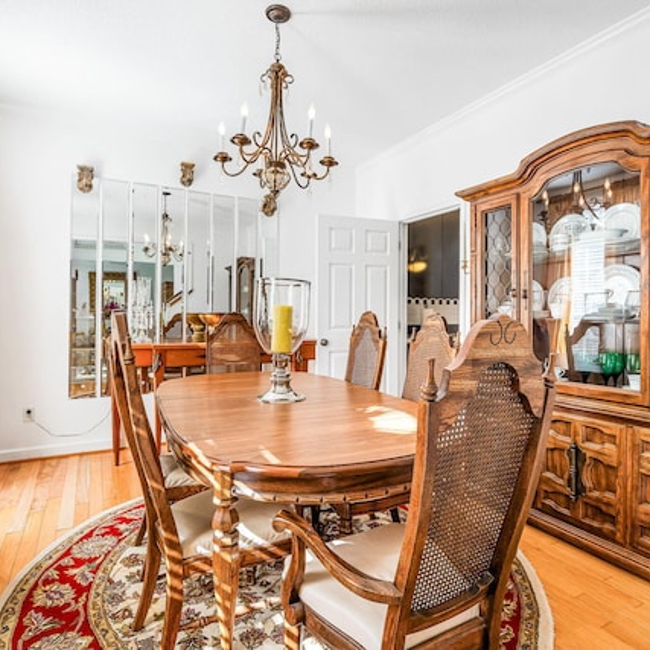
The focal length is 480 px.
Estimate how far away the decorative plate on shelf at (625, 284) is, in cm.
225.7
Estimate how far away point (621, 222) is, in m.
2.221
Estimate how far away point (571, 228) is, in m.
2.473
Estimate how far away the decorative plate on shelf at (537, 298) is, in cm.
260.7
